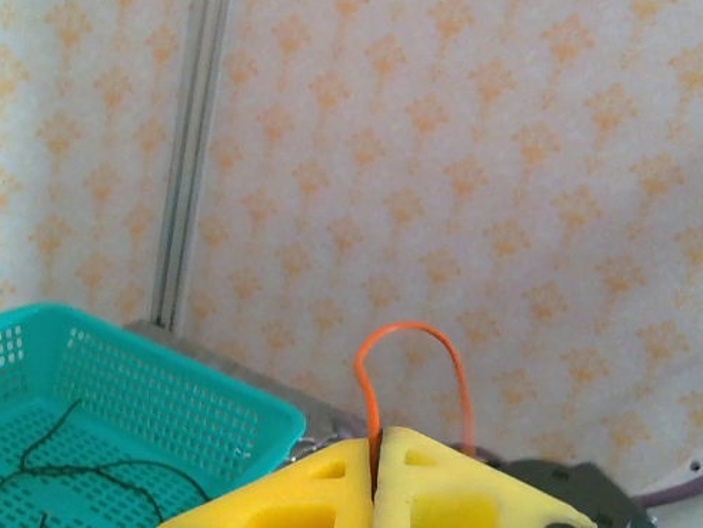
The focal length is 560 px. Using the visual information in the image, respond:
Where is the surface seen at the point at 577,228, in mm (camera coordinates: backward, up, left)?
(-669, 43, -275)

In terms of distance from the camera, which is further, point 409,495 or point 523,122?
point 523,122

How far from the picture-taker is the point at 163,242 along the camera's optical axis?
88.0cm

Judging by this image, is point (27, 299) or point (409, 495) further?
point (27, 299)

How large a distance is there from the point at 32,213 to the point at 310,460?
0.696m

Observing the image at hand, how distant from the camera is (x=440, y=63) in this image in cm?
69.5

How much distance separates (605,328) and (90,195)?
67.1 centimetres

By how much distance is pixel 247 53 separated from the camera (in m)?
0.794

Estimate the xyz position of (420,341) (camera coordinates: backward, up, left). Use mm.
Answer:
(-774, -106, -96)

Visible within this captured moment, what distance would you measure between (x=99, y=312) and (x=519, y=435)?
2.002 feet

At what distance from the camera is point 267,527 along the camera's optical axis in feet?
0.236

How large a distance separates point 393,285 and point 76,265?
422 mm

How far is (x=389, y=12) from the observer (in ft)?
2.322

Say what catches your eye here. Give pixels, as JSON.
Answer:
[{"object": "red cable", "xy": [412, 326]}]

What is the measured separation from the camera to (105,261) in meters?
0.796

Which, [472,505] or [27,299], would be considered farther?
[27,299]

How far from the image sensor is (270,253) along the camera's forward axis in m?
0.844

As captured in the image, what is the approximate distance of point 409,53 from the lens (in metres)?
0.708
